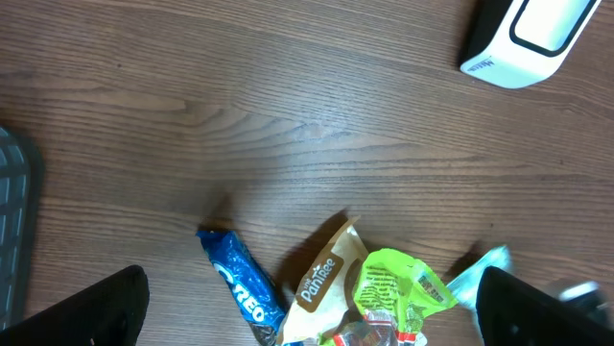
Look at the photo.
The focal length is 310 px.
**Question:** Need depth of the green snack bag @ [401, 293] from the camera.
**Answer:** 0.308 m, roughly.

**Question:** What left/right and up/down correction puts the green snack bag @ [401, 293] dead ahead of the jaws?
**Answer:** Approximately 0.093 m right and 0.170 m down.

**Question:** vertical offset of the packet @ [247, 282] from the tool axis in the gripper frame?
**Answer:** Shift 0.174 m down.

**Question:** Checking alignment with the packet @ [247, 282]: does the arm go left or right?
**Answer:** Left, no doubt.

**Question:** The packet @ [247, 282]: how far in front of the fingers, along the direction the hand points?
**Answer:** The packet @ [247, 282] is 0.173 m ahead.

